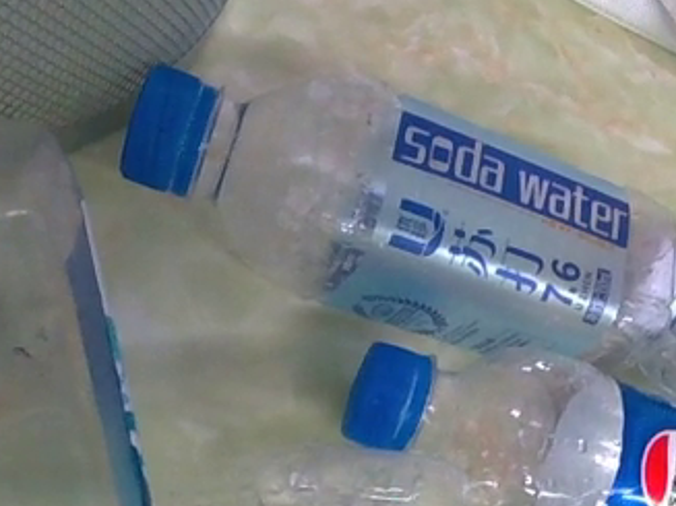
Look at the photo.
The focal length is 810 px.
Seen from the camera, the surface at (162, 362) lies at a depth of 9.4 inches.
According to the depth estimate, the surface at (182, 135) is 8.6 inches from the camera.
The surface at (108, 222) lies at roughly 9.8 inches from the camera.
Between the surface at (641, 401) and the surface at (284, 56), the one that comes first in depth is the surface at (641, 401).
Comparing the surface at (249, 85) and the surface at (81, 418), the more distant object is the surface at (249, 85).
